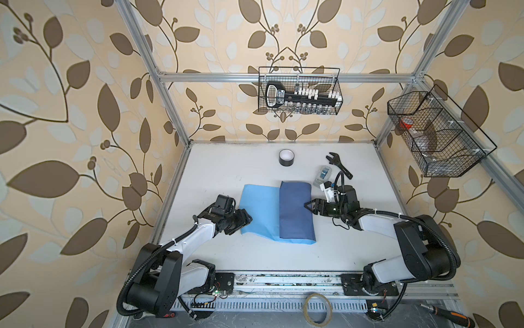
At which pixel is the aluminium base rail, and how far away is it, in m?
(247, 286), 0.764 m
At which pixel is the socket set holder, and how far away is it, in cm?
(300, 100), 87.2 cm
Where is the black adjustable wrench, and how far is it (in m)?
(334, 158), 1.131 m
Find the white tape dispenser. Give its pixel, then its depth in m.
(324, 173), 1.021 m
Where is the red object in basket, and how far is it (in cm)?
(405, 123), 81.4 cm
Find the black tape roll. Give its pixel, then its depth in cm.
(286, 156), 114.6 cm
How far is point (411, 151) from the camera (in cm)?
76.7
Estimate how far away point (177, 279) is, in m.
0.437
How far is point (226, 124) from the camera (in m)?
1.167
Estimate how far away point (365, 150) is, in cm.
119.2
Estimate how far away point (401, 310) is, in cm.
70.1
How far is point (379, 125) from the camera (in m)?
1.166
